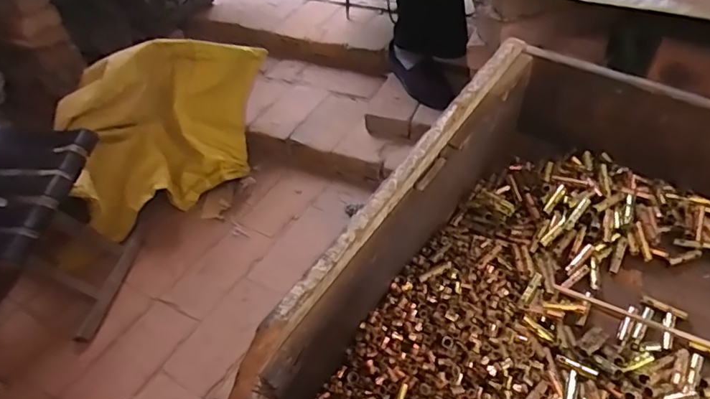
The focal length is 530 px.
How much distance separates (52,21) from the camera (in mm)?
1216

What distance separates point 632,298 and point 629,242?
0.058 metres

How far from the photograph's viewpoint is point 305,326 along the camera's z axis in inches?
14.77

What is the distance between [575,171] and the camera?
1.964ft

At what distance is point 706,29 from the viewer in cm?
75.6

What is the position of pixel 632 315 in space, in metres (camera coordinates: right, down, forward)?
(0.256, 0.107, 0.485)

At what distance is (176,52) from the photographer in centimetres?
109.5

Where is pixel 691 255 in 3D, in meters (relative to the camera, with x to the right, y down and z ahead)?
(0.336, 0.056, 0.526)

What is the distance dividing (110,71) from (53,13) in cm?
29.8

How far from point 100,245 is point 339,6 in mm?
965

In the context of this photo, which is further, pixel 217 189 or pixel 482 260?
pixel 217 189

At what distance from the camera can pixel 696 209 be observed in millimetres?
551

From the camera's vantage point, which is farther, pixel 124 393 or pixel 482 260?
pixel 124 393

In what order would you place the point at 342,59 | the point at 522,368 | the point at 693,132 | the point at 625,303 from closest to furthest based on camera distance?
the point at 522,368 < the point at 625,303 < the point at 693,132 < the point at 342,59

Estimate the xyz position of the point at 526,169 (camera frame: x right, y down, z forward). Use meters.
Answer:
(0.195, -0.034, 0.602)

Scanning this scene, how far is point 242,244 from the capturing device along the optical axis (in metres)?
1.130

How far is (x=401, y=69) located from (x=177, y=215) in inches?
24.63

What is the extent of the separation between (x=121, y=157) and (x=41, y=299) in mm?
326

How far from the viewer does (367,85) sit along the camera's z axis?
147.2 cm

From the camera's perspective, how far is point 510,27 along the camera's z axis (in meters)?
0.866

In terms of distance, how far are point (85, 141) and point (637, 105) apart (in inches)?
33.27

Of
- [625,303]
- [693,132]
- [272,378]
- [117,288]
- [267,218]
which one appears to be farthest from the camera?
[267,218]

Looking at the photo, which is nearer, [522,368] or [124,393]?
[522,368]
